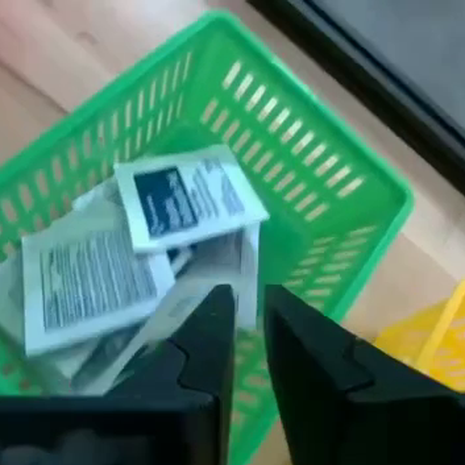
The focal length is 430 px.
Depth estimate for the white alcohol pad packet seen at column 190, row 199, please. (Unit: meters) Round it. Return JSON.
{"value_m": 0.17}

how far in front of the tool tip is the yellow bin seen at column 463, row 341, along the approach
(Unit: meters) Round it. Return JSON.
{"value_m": 0.06}

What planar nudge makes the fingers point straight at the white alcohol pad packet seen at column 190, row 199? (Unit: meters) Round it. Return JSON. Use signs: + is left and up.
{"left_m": 0.02, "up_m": 0.01}

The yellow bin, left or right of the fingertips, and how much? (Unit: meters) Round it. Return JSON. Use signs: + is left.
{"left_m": -0.10}

